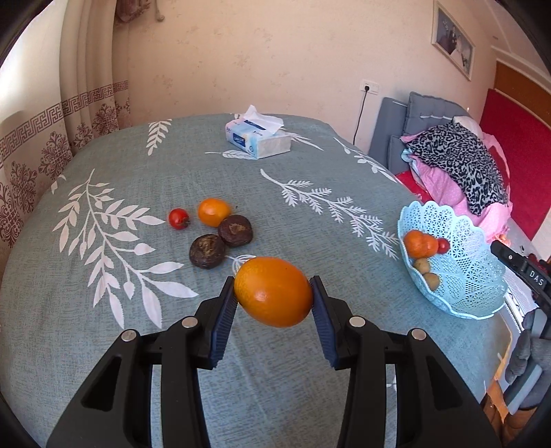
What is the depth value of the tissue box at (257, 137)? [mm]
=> about 383 millimeters
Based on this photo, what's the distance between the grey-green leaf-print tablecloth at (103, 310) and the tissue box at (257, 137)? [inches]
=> about 14.8 inches
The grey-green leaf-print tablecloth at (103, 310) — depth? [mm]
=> about 158 millimeters
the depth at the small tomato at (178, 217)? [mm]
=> about 247 millimeters
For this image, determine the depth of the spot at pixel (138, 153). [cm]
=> about 39.2 centimeters
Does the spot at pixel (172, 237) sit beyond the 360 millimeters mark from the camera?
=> no
